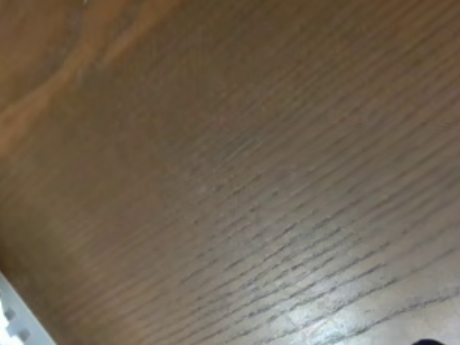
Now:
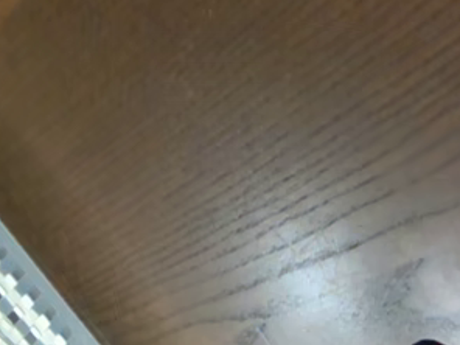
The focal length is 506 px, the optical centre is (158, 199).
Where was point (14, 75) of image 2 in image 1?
[41, 169]
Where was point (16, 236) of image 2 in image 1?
[38, 318]
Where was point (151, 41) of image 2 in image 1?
[167, 142]
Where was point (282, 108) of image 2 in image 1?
[288, 202]
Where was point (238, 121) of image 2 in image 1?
[248, 214]
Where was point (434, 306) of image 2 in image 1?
out of view
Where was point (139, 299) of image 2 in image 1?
out of view
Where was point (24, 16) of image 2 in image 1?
[51, 118]
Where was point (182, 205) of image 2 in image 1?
[197, 290]
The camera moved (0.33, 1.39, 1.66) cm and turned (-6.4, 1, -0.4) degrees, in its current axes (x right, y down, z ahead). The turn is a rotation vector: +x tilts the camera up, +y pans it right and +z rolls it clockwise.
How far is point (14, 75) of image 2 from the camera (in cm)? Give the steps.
Match in image 1: (41, 169)
Lens distortion: small
With the camera's turn undone = (41, 169) rotated by (6.4, -1, 0.4) degrees = (30, 111)
Parallax in y = 111 - 75 = 36 px
Pixels from centre = 111 - 199 = -88 px
Depth = (focal length × move down - pixels from centre × move ahead) / parallax = (506 × 1.39 - (-88) × 1.66) / 36 = (703.34 - (-146.08)) / 36 = 849.42 / 36 = 23.6 cm
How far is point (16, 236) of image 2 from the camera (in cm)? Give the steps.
Match in image 1: (38, 318)
Lens distortion: small
With the camera's turn undone = (38, 318) rotated by (6.4, -1, 0.4) degrees = (30, 259)
Parallax in y = 259 - 236 = 23 px
Pixels from centre = 259 - 199 = 60 px
Depth = (focal length × move down - pixels from centre × move ahead) / parallax = (506 × 1.39 - 60 × 1.66) / 23 = (703.34 - 99.6) / 23 = 603.74 / 23 = 26.2 cm
